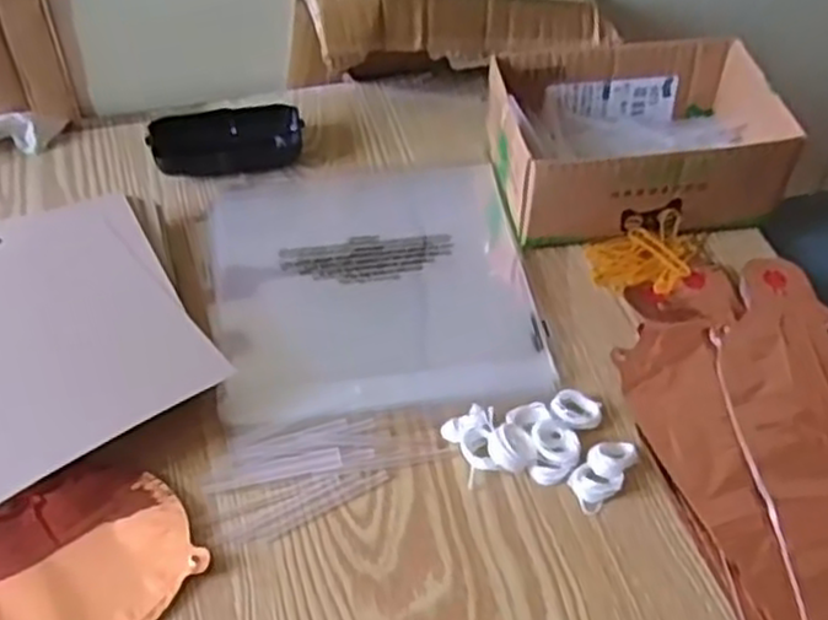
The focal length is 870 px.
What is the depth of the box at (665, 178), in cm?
61.5
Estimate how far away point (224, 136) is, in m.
0.63
